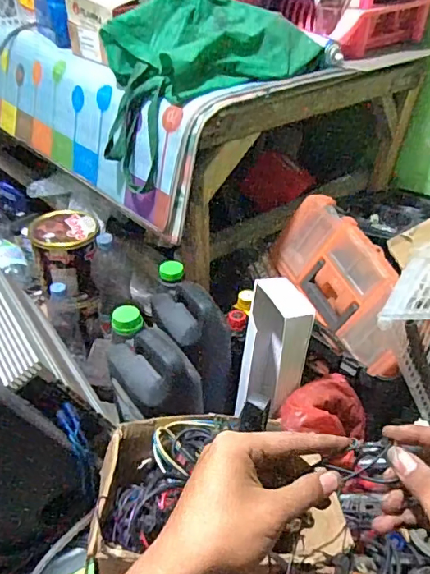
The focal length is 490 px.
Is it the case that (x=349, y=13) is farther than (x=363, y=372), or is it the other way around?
(x=349, y=13)

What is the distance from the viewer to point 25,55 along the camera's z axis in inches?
47.20

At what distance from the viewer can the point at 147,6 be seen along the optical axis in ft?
3.04

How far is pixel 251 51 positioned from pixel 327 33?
227mm

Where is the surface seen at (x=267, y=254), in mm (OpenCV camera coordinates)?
(120, -72, 1120)

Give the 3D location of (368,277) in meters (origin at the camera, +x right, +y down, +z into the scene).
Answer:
(0.299, -0.019, 0.939)

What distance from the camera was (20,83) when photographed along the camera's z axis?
48.58 inches

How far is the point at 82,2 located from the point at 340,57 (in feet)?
1.73

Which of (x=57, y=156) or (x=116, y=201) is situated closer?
(x=116, y=201)

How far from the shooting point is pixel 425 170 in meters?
1.32

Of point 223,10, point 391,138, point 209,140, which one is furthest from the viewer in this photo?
point 391,138

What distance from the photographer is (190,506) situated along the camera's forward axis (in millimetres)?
303

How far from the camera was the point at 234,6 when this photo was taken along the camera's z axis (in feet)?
3.16

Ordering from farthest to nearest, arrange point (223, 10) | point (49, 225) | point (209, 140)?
point (49, 225) > point (223, 10) > point (209, 140)

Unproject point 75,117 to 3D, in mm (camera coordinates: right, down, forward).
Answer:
(-295, -356, 1070)

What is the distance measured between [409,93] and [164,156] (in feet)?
2.24

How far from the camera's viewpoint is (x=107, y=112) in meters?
0.99

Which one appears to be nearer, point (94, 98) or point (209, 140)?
point (209, 140)

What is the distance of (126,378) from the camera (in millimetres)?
804

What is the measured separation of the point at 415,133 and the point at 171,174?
750mm

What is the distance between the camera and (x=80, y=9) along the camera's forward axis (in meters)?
1.04

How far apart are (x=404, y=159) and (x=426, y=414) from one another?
760mm

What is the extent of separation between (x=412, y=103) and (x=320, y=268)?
1.741 feet
